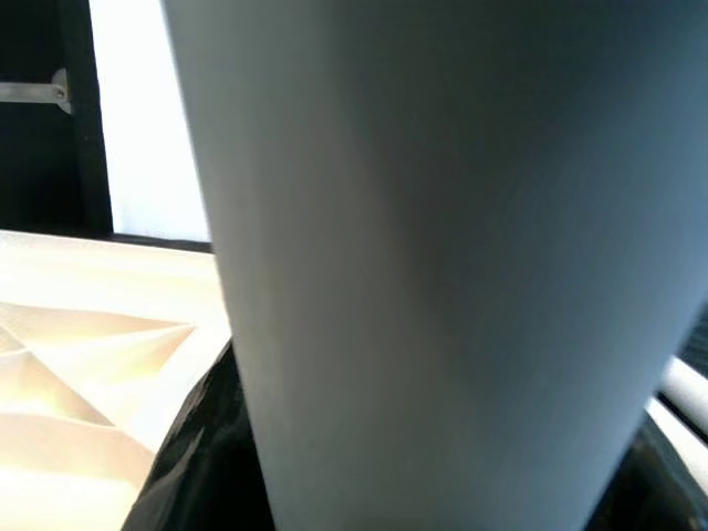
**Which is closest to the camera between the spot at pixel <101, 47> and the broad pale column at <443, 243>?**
The broad pale column at <443, 243>.

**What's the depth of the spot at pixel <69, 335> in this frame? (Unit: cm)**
25.9 cm.

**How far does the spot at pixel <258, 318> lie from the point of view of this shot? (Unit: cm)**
5.5 cm.

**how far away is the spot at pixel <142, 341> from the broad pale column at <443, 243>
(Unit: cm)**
26.6 cm.

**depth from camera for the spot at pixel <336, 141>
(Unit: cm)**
4.2 cm.

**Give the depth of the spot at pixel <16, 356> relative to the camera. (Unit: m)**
0.237 m.

